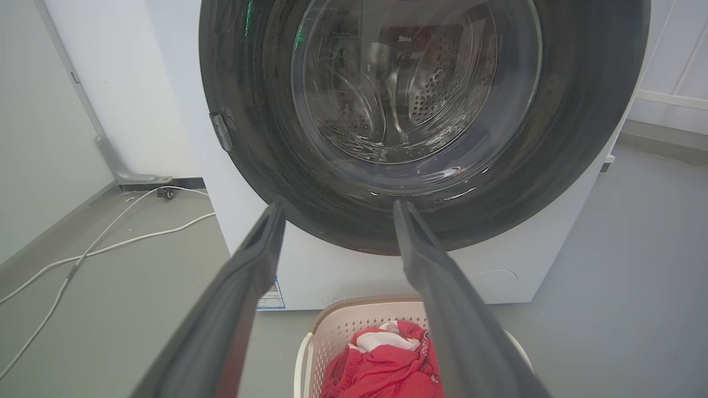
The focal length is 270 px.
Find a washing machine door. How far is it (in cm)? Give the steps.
Position in the image: (581, 139)
Edges: (213, 127), (614, 127)
Size in the image = 614 - 213 = 401 px
Real size: about 48.2 cm
Depth = focal length * real size / size in the image = 270 * 48.2 / 401 = 32.5 cm
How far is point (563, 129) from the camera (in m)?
0.33
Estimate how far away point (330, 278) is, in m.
0.52
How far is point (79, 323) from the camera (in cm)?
60.5
